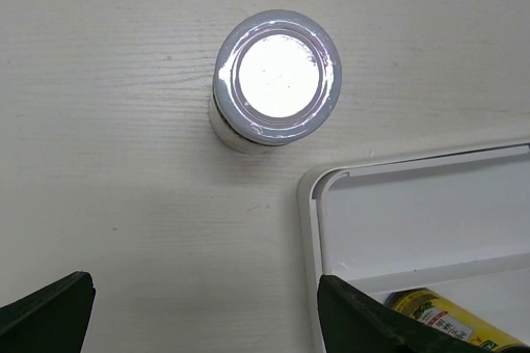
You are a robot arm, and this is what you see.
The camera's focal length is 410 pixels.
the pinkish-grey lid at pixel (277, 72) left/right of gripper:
right
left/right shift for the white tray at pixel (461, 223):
right: 182 millimeters
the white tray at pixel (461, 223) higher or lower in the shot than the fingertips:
higher
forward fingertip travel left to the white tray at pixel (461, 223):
114 millimeters
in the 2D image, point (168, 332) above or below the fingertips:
below
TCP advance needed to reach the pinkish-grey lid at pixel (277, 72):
99 millimeters
